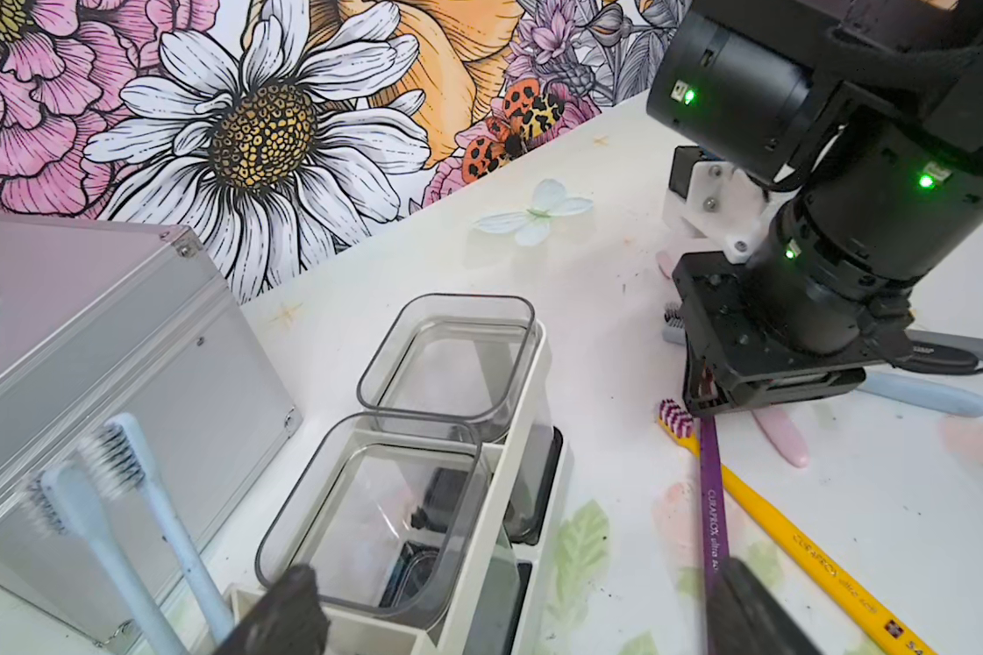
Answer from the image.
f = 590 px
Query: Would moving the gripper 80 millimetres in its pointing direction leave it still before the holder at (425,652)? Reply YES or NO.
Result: NO.
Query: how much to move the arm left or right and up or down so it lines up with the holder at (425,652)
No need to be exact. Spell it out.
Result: Left by twenty-nine millimetres, then down by ninety-six millimetres.
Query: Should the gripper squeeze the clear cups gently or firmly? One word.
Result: Gently
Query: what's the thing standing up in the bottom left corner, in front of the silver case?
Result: It's a pair of light blue toothbrushes standing upright.
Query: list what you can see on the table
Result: There are several toothbrushes, a holder with clear cups, a silver case and a black robot arm.
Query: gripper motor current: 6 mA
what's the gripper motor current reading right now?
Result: 6 mA
